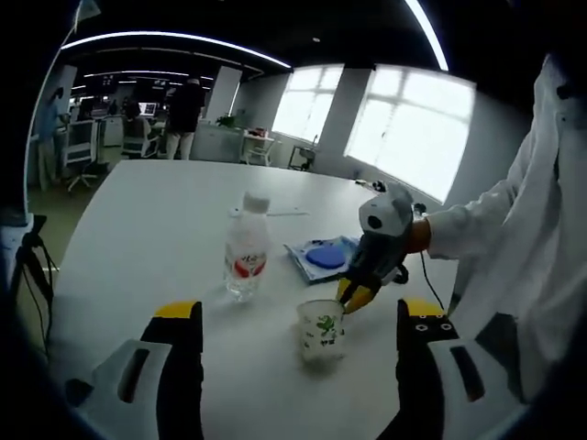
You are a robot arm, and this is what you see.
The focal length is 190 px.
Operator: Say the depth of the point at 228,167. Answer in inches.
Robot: 38.0 in.
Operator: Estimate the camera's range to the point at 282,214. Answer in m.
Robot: 0.632 m.
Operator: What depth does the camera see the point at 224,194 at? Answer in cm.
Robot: 62.7 cm.
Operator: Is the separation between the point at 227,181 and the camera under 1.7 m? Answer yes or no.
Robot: Yes.
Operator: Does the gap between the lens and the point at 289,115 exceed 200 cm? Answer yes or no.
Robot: Yes.
